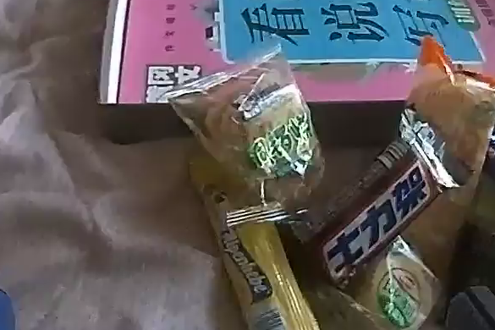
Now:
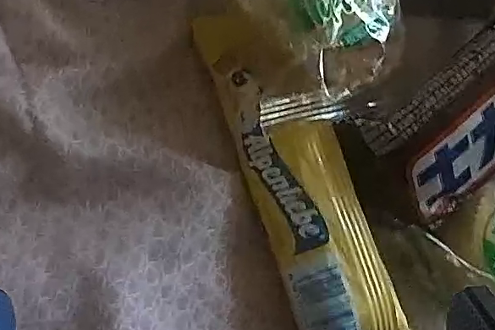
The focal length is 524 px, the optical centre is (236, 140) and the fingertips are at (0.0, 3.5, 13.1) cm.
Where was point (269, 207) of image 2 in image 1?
[237, 276]
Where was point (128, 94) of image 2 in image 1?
[150, 208]
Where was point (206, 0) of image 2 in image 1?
[197, 149]
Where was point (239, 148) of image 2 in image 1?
[218, 241]
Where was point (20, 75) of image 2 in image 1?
[80, 195]
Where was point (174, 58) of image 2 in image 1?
[179, 186]
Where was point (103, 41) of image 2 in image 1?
[133, 174]
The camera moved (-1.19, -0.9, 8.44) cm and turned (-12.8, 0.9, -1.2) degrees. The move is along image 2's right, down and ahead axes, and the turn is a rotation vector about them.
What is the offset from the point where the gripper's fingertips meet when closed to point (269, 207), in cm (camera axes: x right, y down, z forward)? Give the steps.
Match in image 1: (237, 276)
Lens distortion: too large to triangulate
Depth by eye ≈ 13.0 cm
Right of the camera = (x − centre x) × depth / focal length = (269 − 236) × 13.0 / 524 = 0.8 cm
Down from the camera = (y − centre y) × depth / focal length = (207 − 140) × 13.0 / 524 = 1.7 cm
From the fingertips = (right, down, depth) − fingertips = (0.8, 1.7, 13.0) − (0.0, 3.5, 13.1) = (0.8, -1.8, -0.1) cm
If I closed now, would that point be between the fingertips? maybe
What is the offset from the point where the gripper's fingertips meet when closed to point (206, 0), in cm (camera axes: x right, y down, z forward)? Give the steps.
Match in image 1: (197, 149)
Lens distortion: too large to triangulate
Depth by eye ≈ 15.8 cm
Right of the camera = (x − centre x) × depth / focal length = (206 − 236) × 15.8 / 524 = -0.9 cm
Down from the camera = (y − centre y) × depth / focal length = (0 − 140) × 15.8 / 524 = -4.2 cm
From the fingertips = (right, down, depth) − fingertips = (-0.9, -4.2, 15.8) − (0.0, 3.5, 13.1) = (-0.9, -7.7, 2.7) cm
If I closed now, would that point be between the fingertips? no
